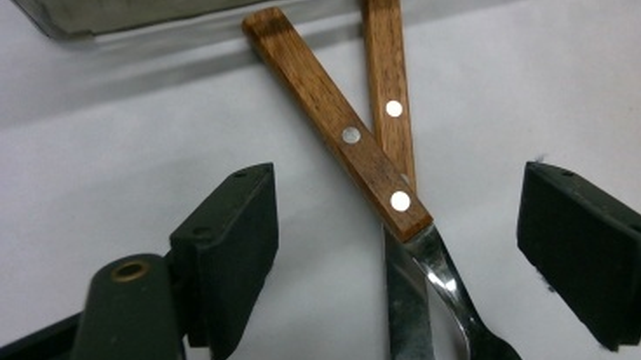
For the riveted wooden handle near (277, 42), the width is 1.4 centimetres.
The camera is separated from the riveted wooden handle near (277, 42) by 13.5 centimetres.
